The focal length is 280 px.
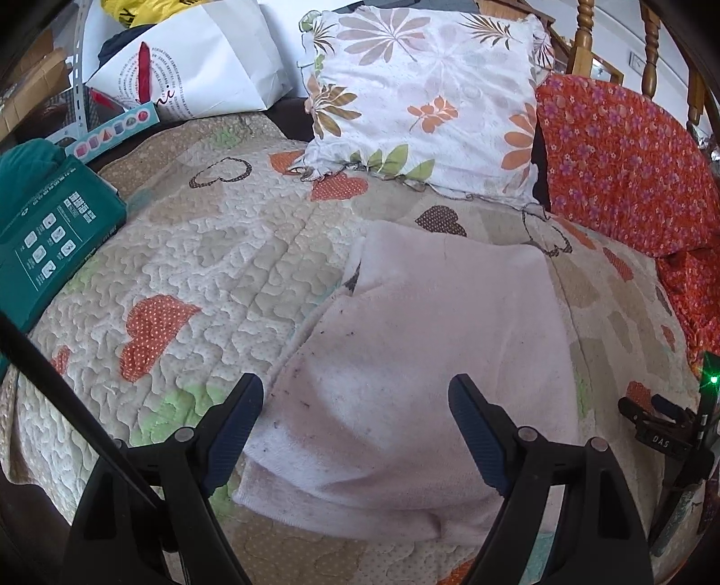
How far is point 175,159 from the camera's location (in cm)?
38.6

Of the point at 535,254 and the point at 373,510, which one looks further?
the point at 535,254

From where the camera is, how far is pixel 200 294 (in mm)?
227

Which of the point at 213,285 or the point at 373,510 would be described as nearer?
the point at 373,510

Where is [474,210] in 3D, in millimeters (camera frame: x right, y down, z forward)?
(182, -139, 378)

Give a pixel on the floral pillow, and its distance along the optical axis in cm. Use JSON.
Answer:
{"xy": [427, 89], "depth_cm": 33.3}

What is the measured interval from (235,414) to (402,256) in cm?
19.5

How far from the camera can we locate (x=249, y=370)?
0.624 ft

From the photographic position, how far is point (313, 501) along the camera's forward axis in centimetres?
11.3

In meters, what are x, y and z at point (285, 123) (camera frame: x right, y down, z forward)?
(-0.160, -0.406, 0.519)

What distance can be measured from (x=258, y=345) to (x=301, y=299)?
0.060 metres

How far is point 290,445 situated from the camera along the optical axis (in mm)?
116

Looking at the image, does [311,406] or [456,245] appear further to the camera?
[456,245]

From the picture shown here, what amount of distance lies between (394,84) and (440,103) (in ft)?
0.270

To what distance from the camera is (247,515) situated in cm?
12.1

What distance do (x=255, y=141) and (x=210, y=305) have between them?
1.510 feet

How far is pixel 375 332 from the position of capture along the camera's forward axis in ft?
0.527

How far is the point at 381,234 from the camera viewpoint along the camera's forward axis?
0.270 m

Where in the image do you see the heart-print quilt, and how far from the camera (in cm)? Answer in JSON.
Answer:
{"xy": [215, 279], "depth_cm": 24.2}
